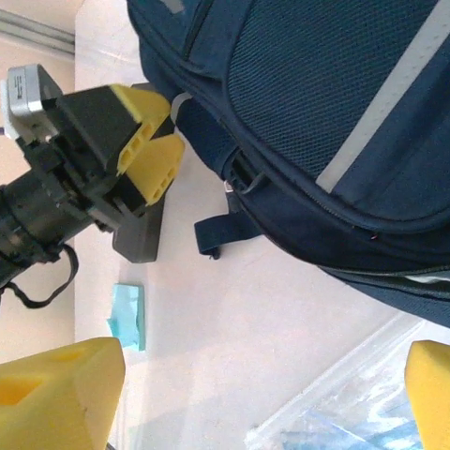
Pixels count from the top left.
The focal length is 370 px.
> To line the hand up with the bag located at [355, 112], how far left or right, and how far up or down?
right 4.0 cm, up 4.4 cm
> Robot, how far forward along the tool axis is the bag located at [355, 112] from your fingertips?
9.8 cm
